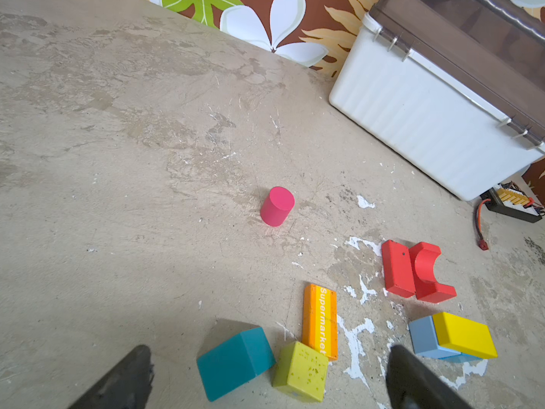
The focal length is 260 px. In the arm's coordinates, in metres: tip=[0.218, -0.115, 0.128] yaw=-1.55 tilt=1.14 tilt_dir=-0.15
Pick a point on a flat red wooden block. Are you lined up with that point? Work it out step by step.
Flat red wooden block: pixel (396, 269)
Going straight down, the gripper lands at: (207, 393)
Gap right in the image ≈ 0.200 m
Gap up in the image ≈ 0.116 m
Image right, in the arm's axes = (cos(yaw), sin(yaw)) = (cos(-1.55), sin(-1.55)) = (0.021, -1.000)
Image up, in the arm's axes = (-sin(yaw), cos(yaw)) = (1.000, 0.021)
Move = gap right * image right + gap up * image up = 0.200 * (0.021, -1.000) + 0.116 * (1.000, 0.021) = (0.120, -0.198) m
New position = tip + move = (0.218, -0.115) + (0.120, -0.198) = (0.338, -0.313) m
Distance to move = sqrt(0.120^2 + (-0.198)^2) = 0.232 m
Lined up (within 0.02 m)? 0.232 >= 0.02, so no
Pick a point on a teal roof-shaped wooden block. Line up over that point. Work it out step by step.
Teal roof-shaped wooden block: pixel (234, 362)
Going straight down, the gripper lands at: (207, 393)
Gap right in the image ≈ 0.013 m
Gap up in the image ≈ 0.016 m
Image right, in the arm's axes = (cos(yaw), sin(yaw)) = (cos(-1.55), sin(-1.55)) = (0.021, -1.000)
Image up, in the arm's axes = (-sin(yaw), cos(yaw)) = (1.000, 0.021)
Move = gap right * image right + gap up * image up = 0.013 * (0.021, -1.000) + 0.016 * (1.000, 0.021) = (0.016, -0.013) m
New position = tip + move = (0.218, -0.115) + (0.016, -0.013) = (0.234, -0.128) m
Distance to move = sqrt(0.016^2 + (-0.013)^2) = 0.021 m
Lined up before moving (within 0.02 m)? 0.021 >= 0.02, so no
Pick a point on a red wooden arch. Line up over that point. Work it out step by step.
Red wooden arch: pixel (430, 275)
Going straight down, the gripper lands at: (207, 393)
Gap right in the image ≈ 0.259 m
Gap up in the image ≈ 0.120 m
Image right, in the arm's axes = (cos(yaw), sin(yaw)) = (cos(-1.55), sin(-1.55)) = (0.021, -1.000)
Image up, in the arm's axes = (-sin(yaw), cos(yaw)) = (1.000, 0.021)
Move = gap right * image right + gap up * image up = 0.259 * (0.021, -1.000) + 0.120 * (1.000, 0.021) = (0.125, -0.256) m
New position = tip + move = (0.218, -0.115) + (0.125, -0.256) = (0.343, -0.371) m
Distance to move = sqrt(0.125^2 + (-0.256)^2) = 0.285 m
Lined up before moving (within 0.02 m)? 0.285 >= 0.02, so no
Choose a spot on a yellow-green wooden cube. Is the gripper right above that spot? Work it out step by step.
Yellow-green wooden cube: pixel (301, 372)
Going straight down, the gripper lands at: (207, 393)
Gap right in the image ≈ 0.061 m
Gap up in the image ≈ 0.011 m
Image right, in the arm's axes = (cos(yaw), sin(yaw)) = (cos(-1.55), sin(-1.55)) = (0.021, -1.000)
Image up, in the arm's axes = (-sin(yaw), cos(yaw)) = (1.000, 0.021)
Move = gap right * image right + gap up * image up = 0.061 * (0.021, -1.000) + 0.011 * (1.000, 0.021) = (0.012, -0.061) m
New position = tip + move = (0.218, -0.115) + (0.012, -0.061) = (0.230, -0.176) m
Distance to move = sqrt(0.012^2 + (-0.061)^2) = 0.062 m
Lined up (within 0.02 m)? 0.062 >= 0.02, so no
